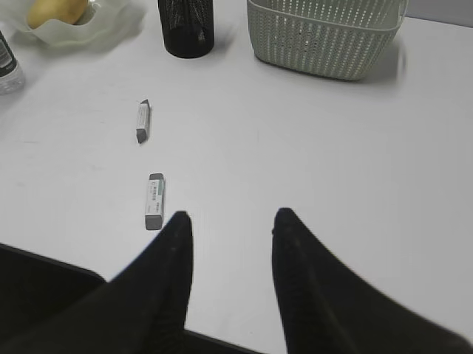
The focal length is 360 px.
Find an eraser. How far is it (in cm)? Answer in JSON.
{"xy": [154, 201], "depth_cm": 36.1}
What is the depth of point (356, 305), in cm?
6.9
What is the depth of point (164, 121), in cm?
44.1
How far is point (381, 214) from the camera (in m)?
0.367
